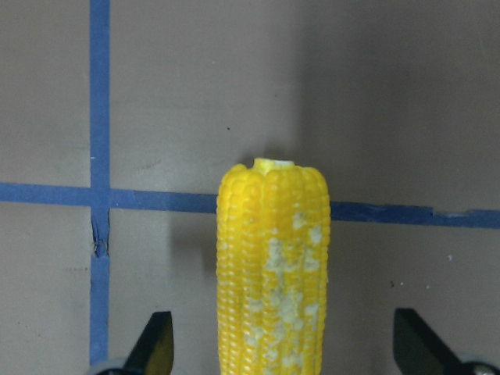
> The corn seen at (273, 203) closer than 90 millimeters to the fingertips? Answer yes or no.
Yes.
